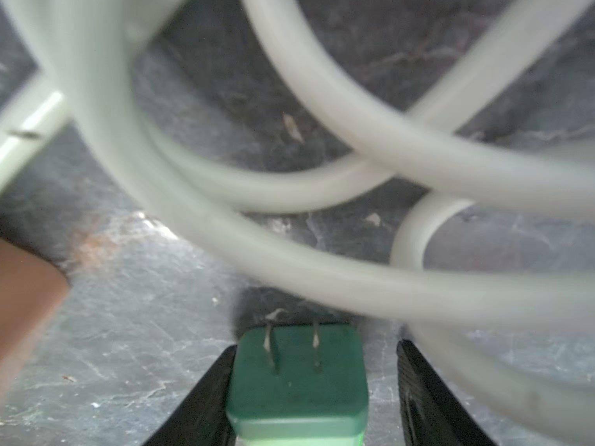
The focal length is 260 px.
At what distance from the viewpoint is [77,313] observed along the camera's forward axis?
100 millimetres

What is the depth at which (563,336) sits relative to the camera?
0.310ft

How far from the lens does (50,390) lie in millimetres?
133

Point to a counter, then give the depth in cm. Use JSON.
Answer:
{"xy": [112, 348], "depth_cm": 11.1}

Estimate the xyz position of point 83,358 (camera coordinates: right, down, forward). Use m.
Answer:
(-0.088, 0.052, 0.116)

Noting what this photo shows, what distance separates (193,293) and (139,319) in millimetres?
26

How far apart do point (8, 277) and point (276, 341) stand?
2.84 inches

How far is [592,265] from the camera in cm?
7.5

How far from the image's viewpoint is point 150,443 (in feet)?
0.190

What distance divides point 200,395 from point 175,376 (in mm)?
63

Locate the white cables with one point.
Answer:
[314, 282]

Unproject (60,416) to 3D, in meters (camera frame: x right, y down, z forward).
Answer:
(-0.124, 0.095, 0.150)

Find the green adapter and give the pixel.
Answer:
[298,381]

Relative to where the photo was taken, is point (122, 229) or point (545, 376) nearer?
point (122, 229)

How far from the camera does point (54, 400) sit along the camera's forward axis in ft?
0.455

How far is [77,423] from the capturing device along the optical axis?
0.155m

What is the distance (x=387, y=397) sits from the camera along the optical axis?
125 millimetres

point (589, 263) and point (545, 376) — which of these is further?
point (545, 376)
